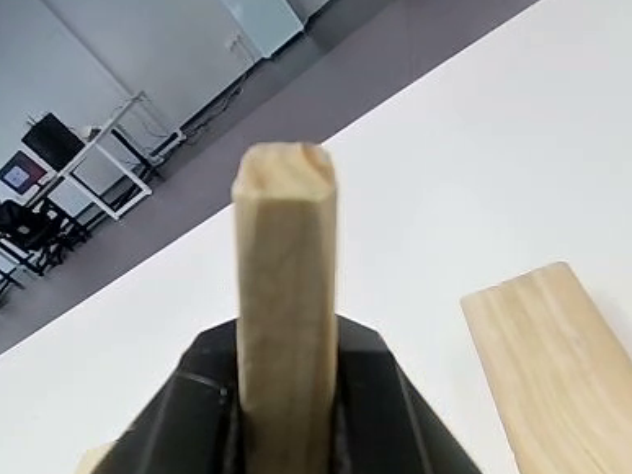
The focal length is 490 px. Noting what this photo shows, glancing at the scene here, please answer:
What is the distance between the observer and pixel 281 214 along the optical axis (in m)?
0.059

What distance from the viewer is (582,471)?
11.3 centimetres

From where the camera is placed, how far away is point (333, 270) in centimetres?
6.2

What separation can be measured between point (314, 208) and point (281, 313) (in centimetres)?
1.4

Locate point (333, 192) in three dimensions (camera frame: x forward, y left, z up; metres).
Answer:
(0.061, -0.002, 0.005)

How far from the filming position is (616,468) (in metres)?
0.110

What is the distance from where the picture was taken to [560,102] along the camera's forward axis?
275 mm

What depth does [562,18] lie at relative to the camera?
34.6cm

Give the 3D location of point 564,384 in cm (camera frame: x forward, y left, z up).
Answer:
(13.3, -6.7, -4.0)

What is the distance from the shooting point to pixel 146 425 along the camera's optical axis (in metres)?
0.059

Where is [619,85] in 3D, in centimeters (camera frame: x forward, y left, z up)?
(25.4, -14.4, 7.1)

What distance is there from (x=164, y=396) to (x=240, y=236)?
24 millimetres

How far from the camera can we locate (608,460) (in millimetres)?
113

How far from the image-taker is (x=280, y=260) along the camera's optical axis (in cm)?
6.0

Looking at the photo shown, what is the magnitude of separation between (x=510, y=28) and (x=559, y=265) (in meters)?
0.281
